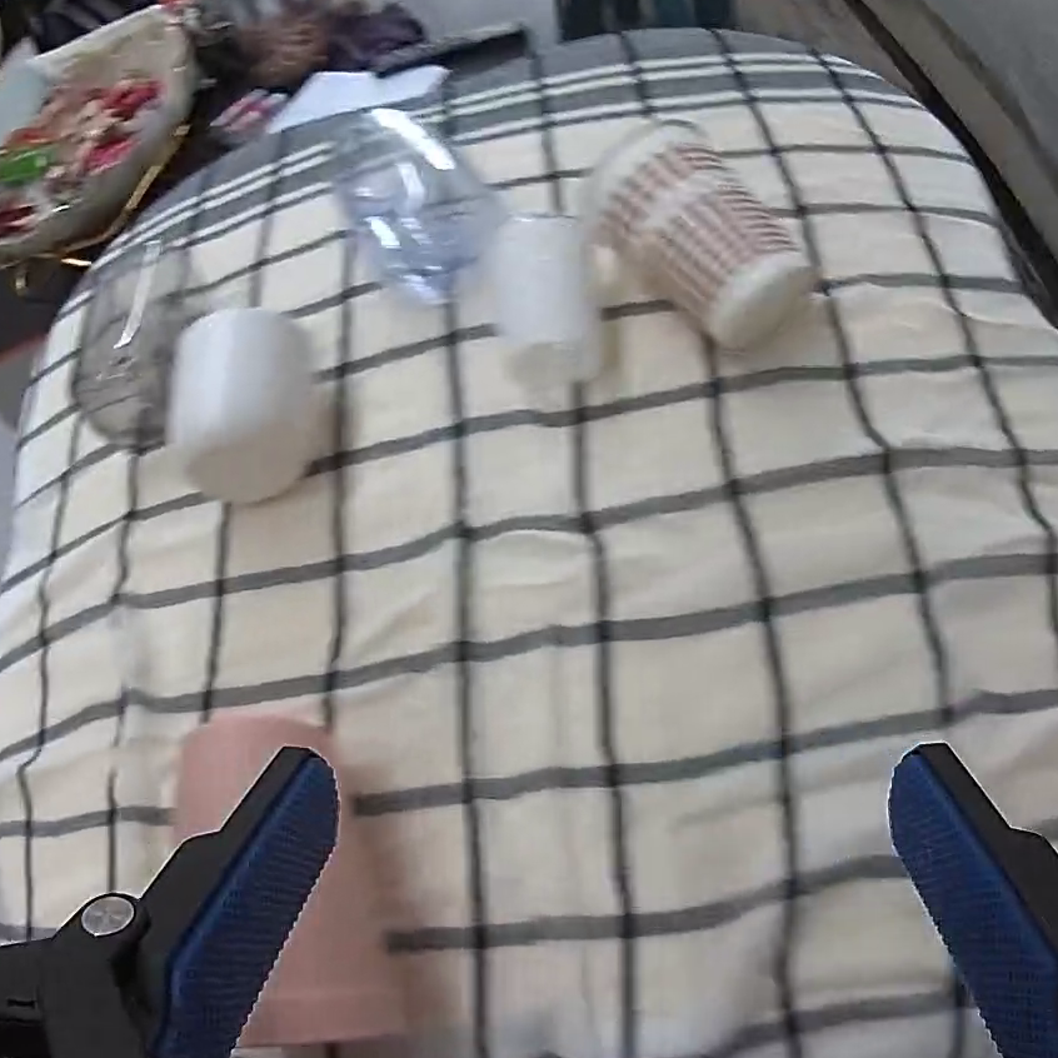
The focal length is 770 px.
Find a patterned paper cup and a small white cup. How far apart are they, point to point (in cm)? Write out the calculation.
Patterned paper cup: at (707, 241), depth ≈ 28.6 cm
Small white cup: at (543, 302), depth ≈ 30.2 cm
Gap in the image plane ≈ 6.8 cm
Depth gap = 30.2 - 28.6 = 1.6 cm
Distance = sqrt(gap in the image plane^2 + depth gap^2) = sqrt(6.8^2 + 1.6^2) = 7.0 cm
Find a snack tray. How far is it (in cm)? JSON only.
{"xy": [75, 150], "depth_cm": 54.0}
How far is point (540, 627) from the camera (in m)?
0.28
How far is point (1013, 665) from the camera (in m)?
0.25
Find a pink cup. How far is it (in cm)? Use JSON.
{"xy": [342, 937], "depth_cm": 20.2}
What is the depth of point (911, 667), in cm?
25.7
